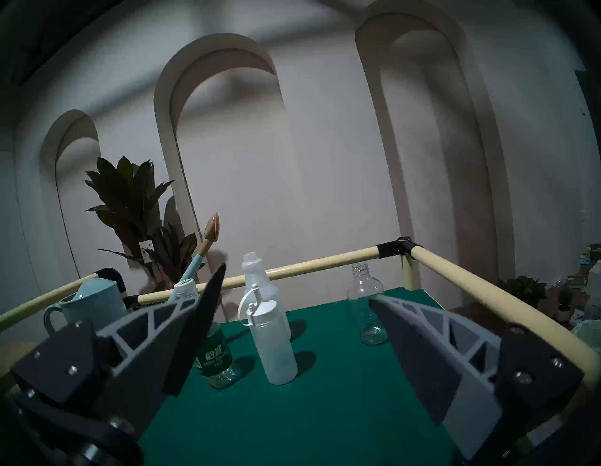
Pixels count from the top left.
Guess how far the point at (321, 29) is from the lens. 1.19 m
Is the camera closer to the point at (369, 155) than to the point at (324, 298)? Yes
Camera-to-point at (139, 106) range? 1.29 m
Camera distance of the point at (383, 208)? 1.33 m
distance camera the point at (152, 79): 1.27 m
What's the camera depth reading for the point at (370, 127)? 1.26 m
